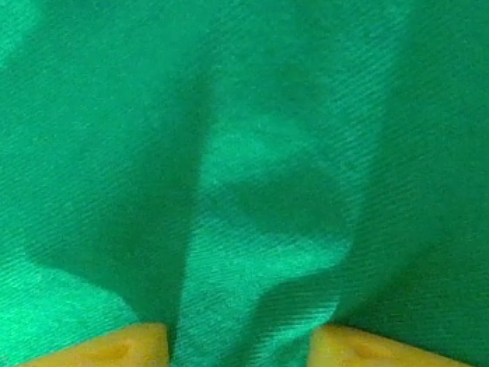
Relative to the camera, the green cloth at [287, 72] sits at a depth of eight centimetres.
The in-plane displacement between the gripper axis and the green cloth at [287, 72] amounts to one centimetre right and five centimetres up.
